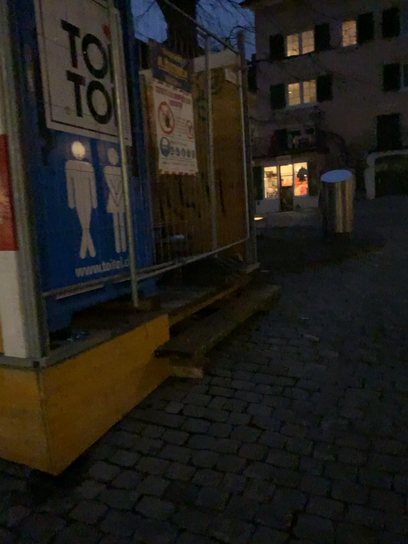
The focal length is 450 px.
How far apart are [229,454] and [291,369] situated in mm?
1004

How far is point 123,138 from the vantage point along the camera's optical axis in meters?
2.80

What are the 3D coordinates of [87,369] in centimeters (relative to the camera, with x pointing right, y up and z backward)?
(-58, -52, -226)

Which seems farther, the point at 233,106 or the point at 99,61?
the point at 233,106

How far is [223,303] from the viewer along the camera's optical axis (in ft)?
12.7

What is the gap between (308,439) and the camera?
7.36 ft

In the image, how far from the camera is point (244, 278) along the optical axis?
437cm

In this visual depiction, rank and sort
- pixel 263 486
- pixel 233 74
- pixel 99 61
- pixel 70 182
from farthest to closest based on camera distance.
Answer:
pixel 233 74 → pixel 99 61 → pixel 70 182 → pixel 263 486

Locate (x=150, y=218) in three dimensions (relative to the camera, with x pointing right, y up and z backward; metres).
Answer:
(-0.35, 0.32, -3.04)

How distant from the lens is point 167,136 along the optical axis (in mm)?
3164

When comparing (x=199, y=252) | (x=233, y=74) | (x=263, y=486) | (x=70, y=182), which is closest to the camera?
(x=263, y=486)

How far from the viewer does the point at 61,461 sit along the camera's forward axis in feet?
6.94

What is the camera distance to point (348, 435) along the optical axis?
227cm

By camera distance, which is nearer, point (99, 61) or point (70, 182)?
point (70, 182)

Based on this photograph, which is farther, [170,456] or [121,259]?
[121,259]

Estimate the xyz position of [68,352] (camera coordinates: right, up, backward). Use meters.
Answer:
(-0.66, -0.42, -2.18)

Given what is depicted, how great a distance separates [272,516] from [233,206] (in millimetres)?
3178

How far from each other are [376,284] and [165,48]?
3136mm

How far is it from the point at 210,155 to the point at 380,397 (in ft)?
7.74

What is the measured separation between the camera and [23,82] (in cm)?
196

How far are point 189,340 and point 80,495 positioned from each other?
1.24 metres

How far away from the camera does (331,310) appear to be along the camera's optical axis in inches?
162

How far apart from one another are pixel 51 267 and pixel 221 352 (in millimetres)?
1428
